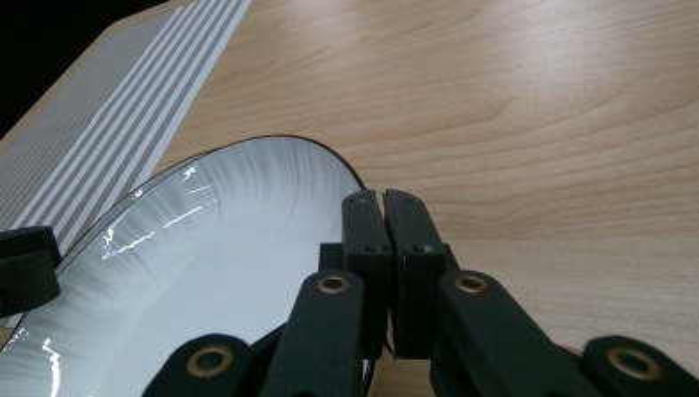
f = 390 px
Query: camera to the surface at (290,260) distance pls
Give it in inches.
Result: 7.0
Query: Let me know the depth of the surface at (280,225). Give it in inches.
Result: 7.4
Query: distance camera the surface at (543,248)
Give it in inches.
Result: 6.0
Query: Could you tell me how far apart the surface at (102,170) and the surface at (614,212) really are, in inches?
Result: 14.6
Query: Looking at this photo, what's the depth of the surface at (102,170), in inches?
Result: 13.2
